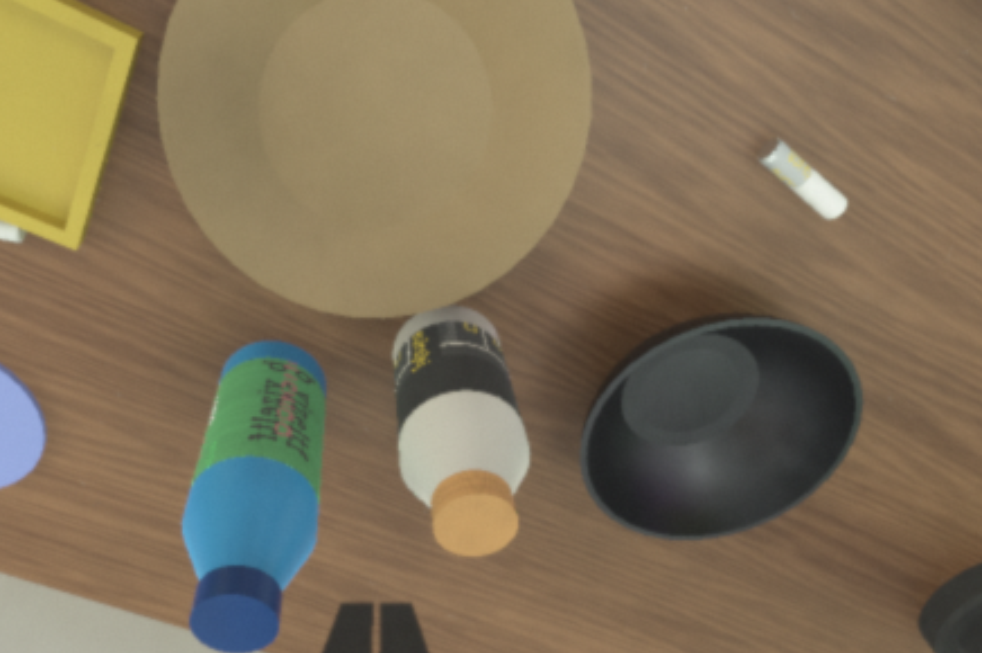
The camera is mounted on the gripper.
tool tip to the bottle at pixel column 255, row 494 - 174 millimeters
jaw tips to the plate at pixel column 375, row 140 forward along the gripper's axis - 240 millimeters
the plate at pixel column 375, row 140 sideways distance from gripper - 4 millimeters to the left
the bowl at pixel column 719, row 426 or the bottle at pixel column 460, row 428 closer to end-of-arm tool - the bottle
the battery at pixel column 802, row 179/point column 147, row 573 closer to jaws - the battery at pixel column 802, row 179
point column 656, row 399 lateral position vs fingertips - 133 millimeters to the right
